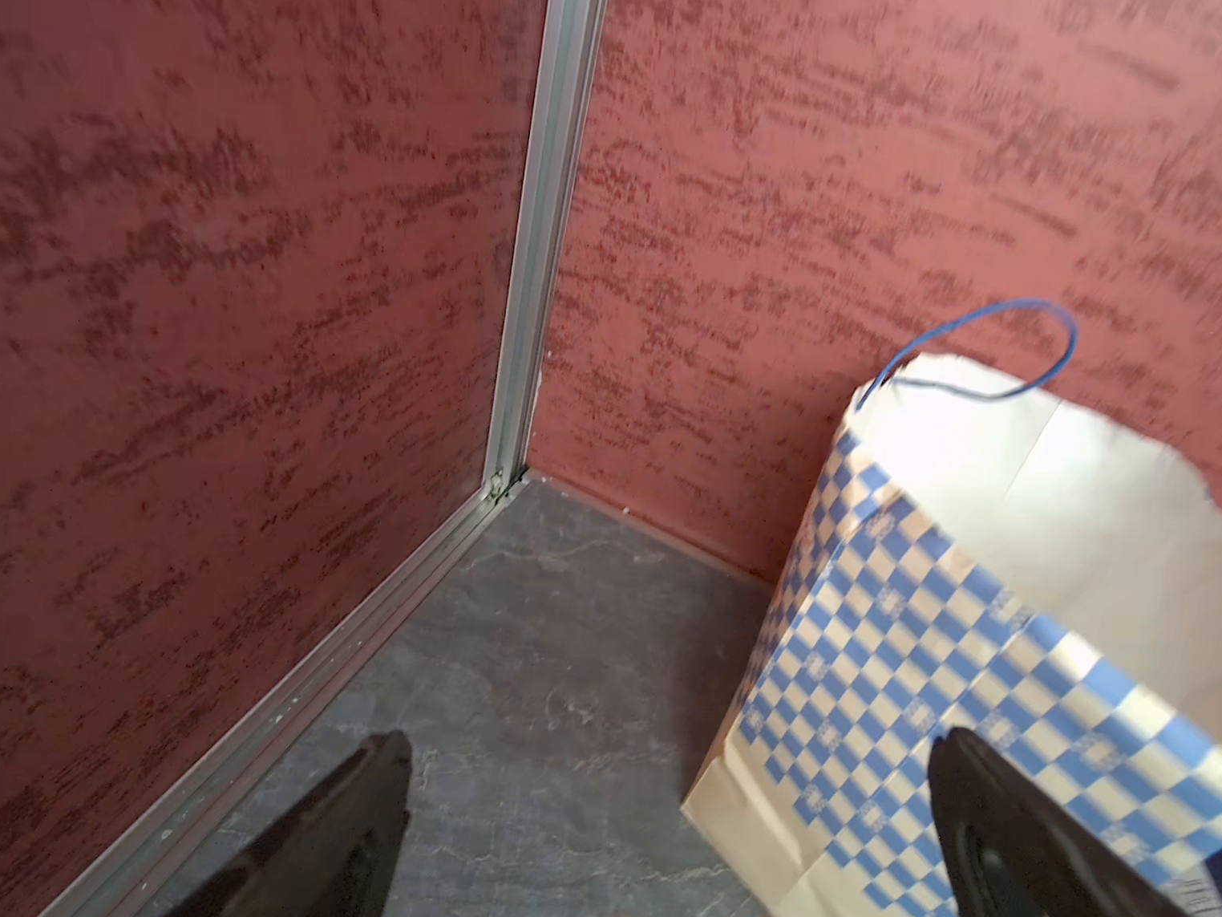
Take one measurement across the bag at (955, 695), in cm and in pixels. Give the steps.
True size: about 36.6 cm
Endpoints: (739, 874), (1206, 490)
Size in pixels = sqrt((1206 - 739)^2 + (874 - 490)^2) = 605 px
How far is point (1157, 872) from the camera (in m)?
0.20
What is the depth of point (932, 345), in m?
0.45
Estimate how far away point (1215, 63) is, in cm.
32.1
